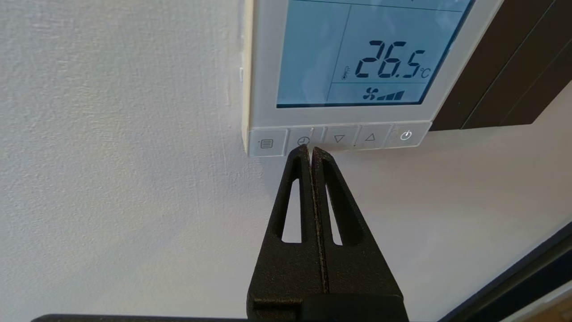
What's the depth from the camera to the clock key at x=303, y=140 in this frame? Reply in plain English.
The clock key at x=303, y=140 sits 12.0 cm from the camera.
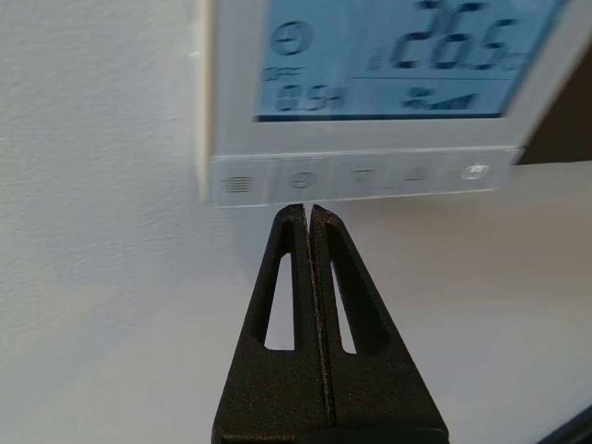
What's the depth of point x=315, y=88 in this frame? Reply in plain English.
Point x=315, y=88 sits 9.4 cm from the camera.
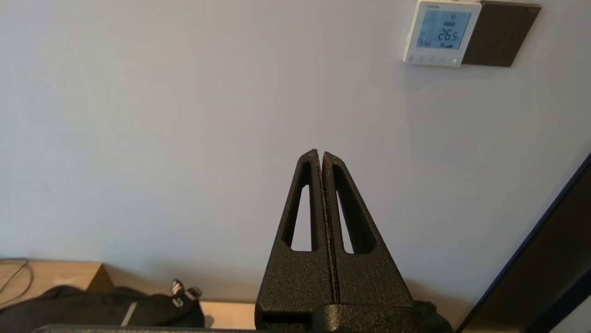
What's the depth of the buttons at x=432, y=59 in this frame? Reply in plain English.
The buttons at x=432, y=59 sits 44.8 cm from the camera.
